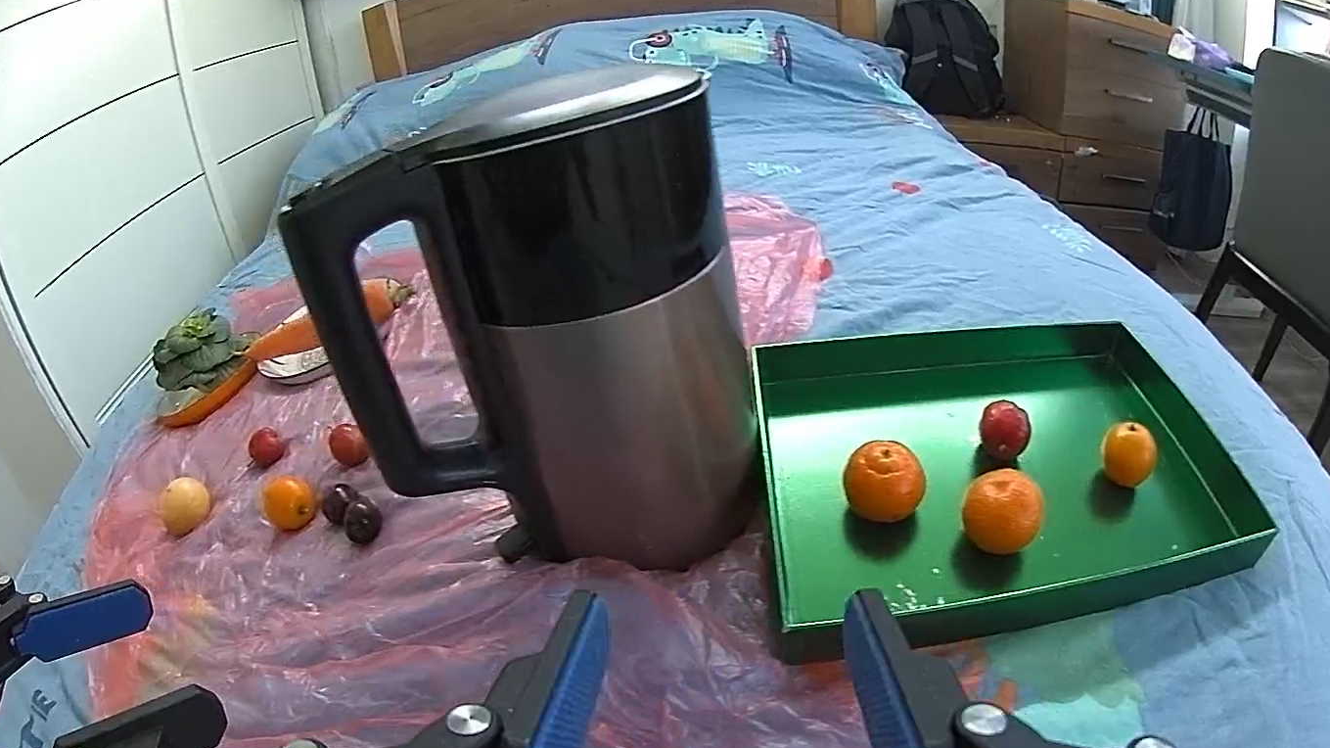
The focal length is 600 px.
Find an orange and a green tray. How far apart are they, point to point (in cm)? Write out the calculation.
Orange: at (887, 482), depth ≈ 30.1 cm
Green tray: at (1196, 522), depth ≈ 28.6 cm
Difference in the image plane ≈ 21.0 cm
Depth difference = 30.1 - 28.6 = 1.5 cm
Distance = √(difference in the image plane² + depth difference²) = √(21.0² + 1.5²) = 21.1 cm
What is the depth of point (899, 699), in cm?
8.3
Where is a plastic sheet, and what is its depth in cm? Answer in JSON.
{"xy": [321, 636], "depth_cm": 28.3}
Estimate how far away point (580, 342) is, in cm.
22.9
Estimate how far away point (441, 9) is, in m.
1.318
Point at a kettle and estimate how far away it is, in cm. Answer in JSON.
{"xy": [566, 204], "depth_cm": 19.2}
